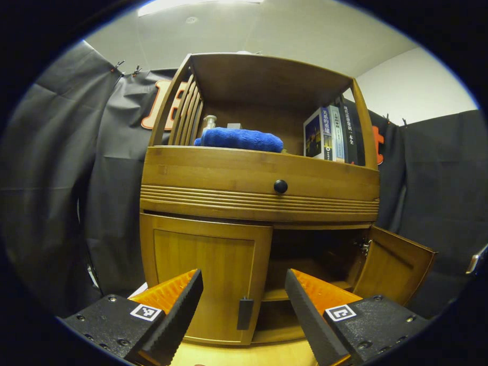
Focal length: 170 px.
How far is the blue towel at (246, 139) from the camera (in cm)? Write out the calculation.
True size ≈ 16.9 cm
Opposite edges: (202, 136), (282, 142)
Apparent size = √((282 − 202)² + (142 − 136)²) = 80 px
Distance from the camera = focal length × true size ÷ apparent size = 170 × 16.9 ÷ 80 = 35.9 cm
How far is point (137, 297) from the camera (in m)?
0.08
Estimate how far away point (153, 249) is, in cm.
29.5
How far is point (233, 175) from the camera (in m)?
0.29
